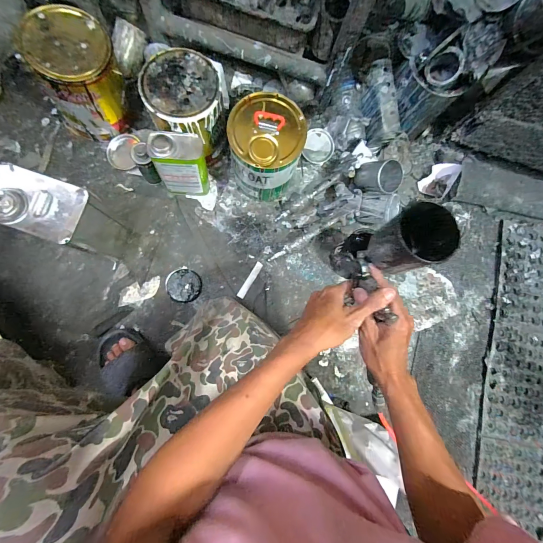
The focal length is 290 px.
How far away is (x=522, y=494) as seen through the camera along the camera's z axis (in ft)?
2.504

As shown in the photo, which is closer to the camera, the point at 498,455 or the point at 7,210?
the point at 7,210

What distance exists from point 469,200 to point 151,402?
931mm

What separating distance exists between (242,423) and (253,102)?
589mm

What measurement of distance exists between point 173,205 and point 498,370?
0.988m

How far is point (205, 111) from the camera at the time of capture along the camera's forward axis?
0.594 meters

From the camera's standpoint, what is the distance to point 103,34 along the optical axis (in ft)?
1.945

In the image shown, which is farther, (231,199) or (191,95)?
(231,199)

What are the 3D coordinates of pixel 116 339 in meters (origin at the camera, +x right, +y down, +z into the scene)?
(-0.355, 0.155, 0.672)

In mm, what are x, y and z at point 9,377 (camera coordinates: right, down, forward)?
(-316, 128, 354)

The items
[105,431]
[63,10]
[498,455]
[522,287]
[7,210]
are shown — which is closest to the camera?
[105,431]

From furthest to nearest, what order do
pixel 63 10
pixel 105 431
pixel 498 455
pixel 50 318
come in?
pixel 498 455 > pixel 50 318 > pixel 63 10 > pixel 105 431

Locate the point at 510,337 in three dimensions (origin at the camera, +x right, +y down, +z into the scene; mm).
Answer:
(669, 186, 821)

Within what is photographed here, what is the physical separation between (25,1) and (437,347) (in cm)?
137.9

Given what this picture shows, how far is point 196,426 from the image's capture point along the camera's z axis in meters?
0.308

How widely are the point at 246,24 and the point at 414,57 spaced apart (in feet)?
1.279

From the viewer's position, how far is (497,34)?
0.613 metres

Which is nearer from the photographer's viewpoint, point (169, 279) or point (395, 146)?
point (169, 279)

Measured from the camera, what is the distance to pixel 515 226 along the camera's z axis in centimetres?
87.2

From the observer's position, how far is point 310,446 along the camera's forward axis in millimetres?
390

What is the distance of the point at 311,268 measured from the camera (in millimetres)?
786

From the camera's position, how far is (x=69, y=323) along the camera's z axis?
2.285 feet

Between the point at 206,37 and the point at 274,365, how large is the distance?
30.29 inches
